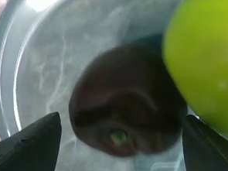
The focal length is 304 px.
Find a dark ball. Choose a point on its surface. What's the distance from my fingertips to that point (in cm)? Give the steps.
Where the fingertips would meet: at (119, 122), depth ≈ 14.9 cm
Dark ball: at (124, 108), depth ≈ 13.9 cm
Ahead = object depth - fingertip depth = 13.9 - 14.9 = -1.0 cm
Right of the fingertips ≈ 0.3 cm
Down from the fingertips ≈ -0.7 cm
Straight-line distance = √(ahead² + right² + down²) = √((-1.0)² + 0.3² + (-0.7)²) = 1.3 cm
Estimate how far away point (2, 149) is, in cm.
9.7
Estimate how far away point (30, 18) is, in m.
0.211
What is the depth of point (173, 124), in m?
0.144
